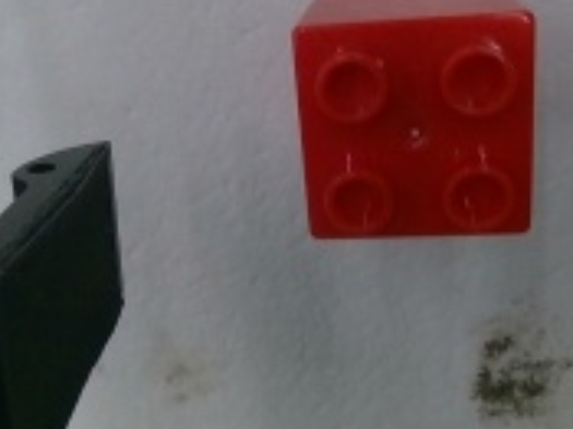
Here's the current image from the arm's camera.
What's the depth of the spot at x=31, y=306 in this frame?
approx. 7.8 centimeters

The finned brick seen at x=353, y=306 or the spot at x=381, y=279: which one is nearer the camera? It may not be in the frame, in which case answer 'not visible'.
not visible

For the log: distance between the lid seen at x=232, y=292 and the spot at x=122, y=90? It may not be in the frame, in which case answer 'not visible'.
not visible

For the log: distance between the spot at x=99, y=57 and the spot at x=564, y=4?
approx. 8.9 centimeters

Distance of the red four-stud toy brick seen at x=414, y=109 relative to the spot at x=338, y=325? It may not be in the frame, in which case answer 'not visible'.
approx. 6.7 centimeters

